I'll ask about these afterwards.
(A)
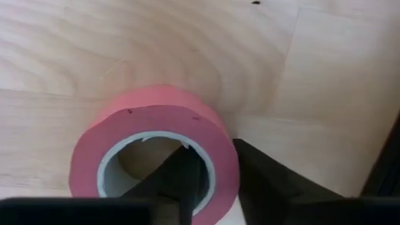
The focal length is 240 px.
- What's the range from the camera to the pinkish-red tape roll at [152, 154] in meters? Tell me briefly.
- Close to 0.098 m.
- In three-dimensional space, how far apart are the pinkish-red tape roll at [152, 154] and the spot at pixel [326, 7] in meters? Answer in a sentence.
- That's roughly 0.090 m.
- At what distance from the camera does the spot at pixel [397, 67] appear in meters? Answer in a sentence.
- I'd say 0.103 m.
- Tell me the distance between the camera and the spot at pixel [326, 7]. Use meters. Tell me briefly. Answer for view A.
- Approximately 0.090 m.
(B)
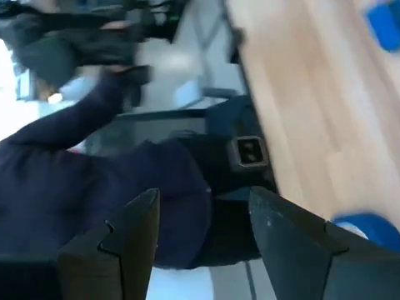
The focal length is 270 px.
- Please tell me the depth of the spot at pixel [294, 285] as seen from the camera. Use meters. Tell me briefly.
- About 0.075 m from the camera.
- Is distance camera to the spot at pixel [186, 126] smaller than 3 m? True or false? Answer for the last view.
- true
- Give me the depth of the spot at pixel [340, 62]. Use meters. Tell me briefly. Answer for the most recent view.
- Maybe 0.286 m.
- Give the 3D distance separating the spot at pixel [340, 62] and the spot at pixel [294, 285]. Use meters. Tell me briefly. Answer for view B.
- Looks like 0.272 m.
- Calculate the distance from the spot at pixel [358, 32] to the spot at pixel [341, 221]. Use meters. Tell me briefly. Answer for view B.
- 0.178 m or so.
